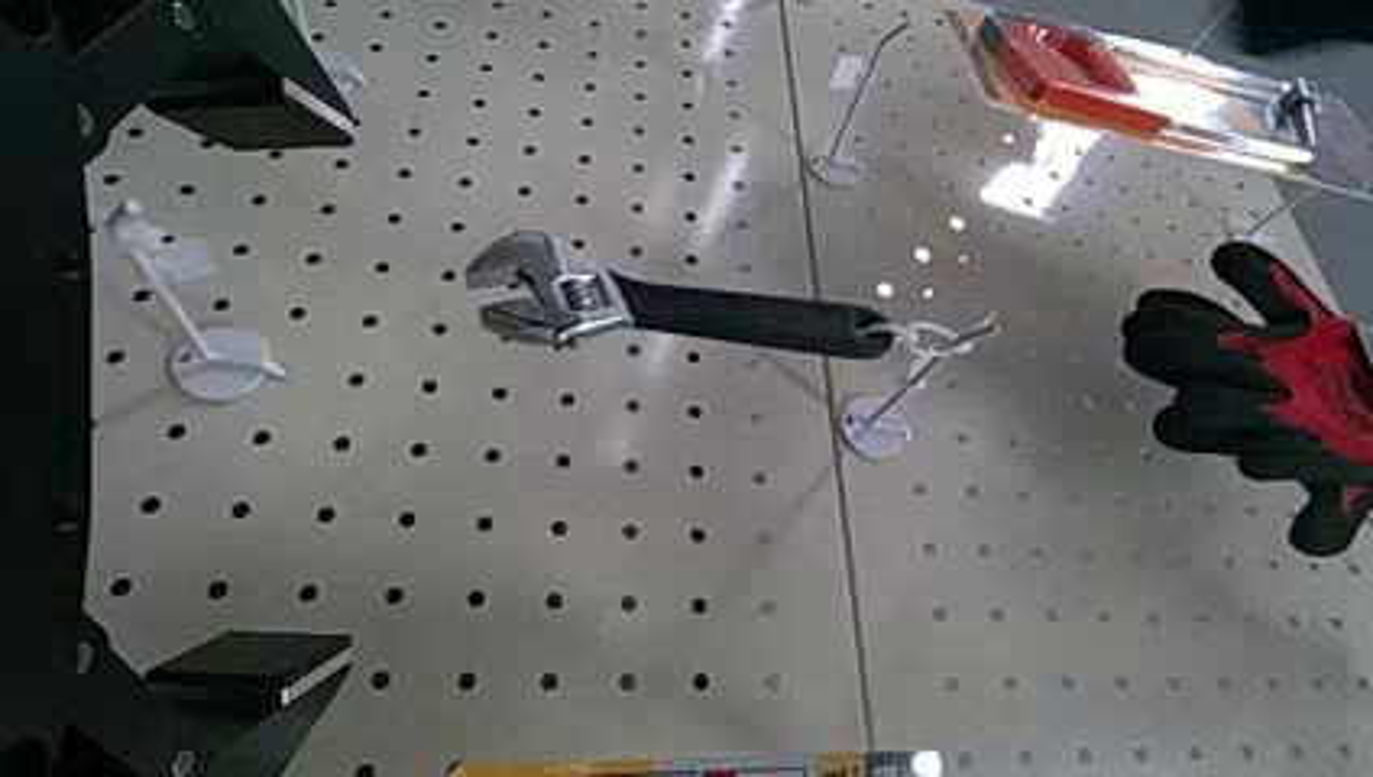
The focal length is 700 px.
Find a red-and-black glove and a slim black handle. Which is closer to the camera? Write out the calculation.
Red-and-black glove: at (1270, 409), depth ≈ 30.1 cm
Slim black handle: at (749, 318), depth ≈ 23.9 cm
Depths: 23.9 < 30.1
Answer: slim black handle
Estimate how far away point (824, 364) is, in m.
0.353
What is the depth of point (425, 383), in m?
0.296
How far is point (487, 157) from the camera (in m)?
0.358
